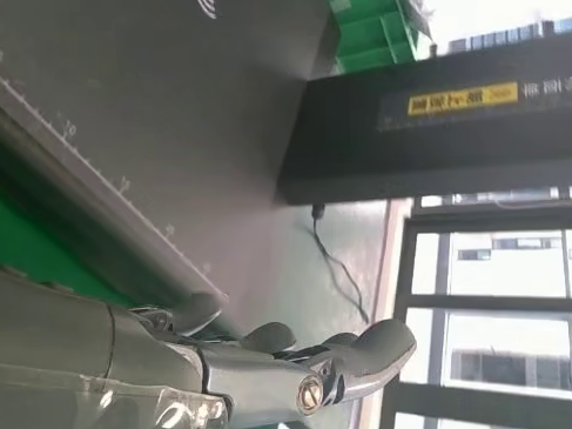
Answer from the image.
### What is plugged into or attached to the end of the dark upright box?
A thin black cable is attached to the end of the dark box.

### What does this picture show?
It shows a grey robotic hand near a dark device with a marked scale along its edge, in a room with bright windows.

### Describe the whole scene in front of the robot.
A grey robotic hand reaches in from the lower left beside a dark flat surface with a ruler-like scale along its edge. A dark box with a yellow label and a black cable stands next to it, with green plastic containers nearby. Bright windows with dark frames look out on buildings in the background.

### Compute the depth of the point at (531,119) in camera coordinates.
0.403 m.

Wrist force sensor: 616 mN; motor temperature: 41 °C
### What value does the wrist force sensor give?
The wrist force sensor reads 616 mN.

### Please give distance of pixel (361,143) from the point at (130,94).
0.221 m.

